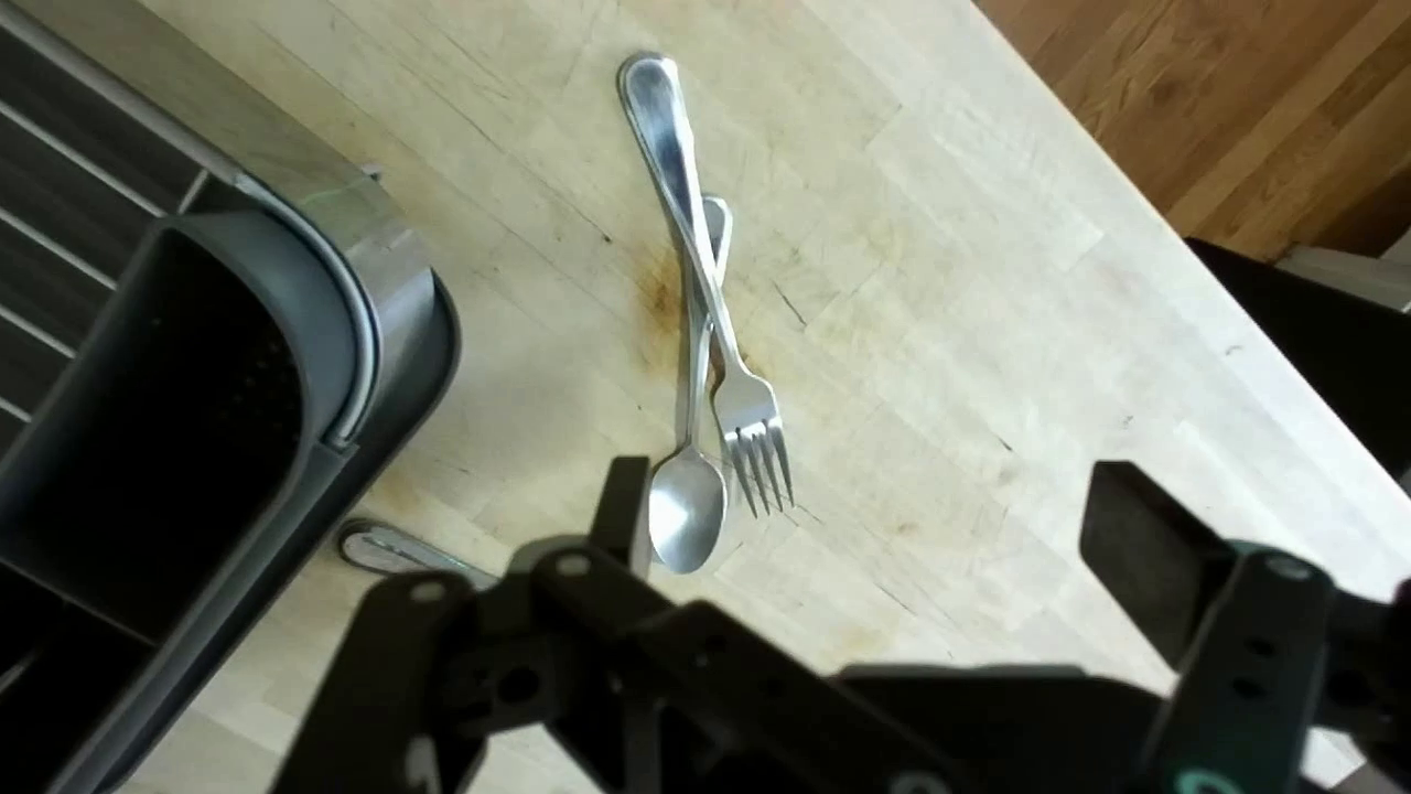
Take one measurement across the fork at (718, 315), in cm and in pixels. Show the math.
Physical size: about 18.4 cm
Edge pixels: (641, 54), (766, 474)
Apparent size = sqrt((766 - 641)^2 + (474 - 54)^2) = 438 px
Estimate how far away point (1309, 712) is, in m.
0.081
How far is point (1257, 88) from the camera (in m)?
1.181
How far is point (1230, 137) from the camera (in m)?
1.204
